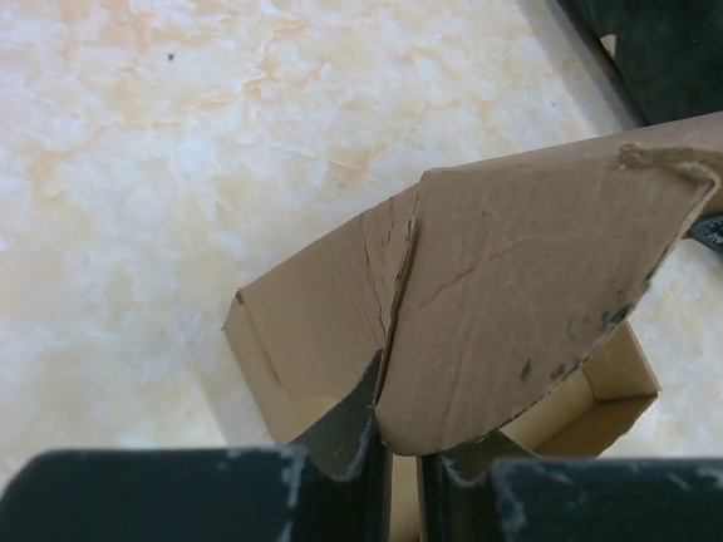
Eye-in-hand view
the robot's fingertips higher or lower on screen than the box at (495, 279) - Lower
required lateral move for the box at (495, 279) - Right
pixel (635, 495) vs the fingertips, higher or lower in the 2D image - Lower
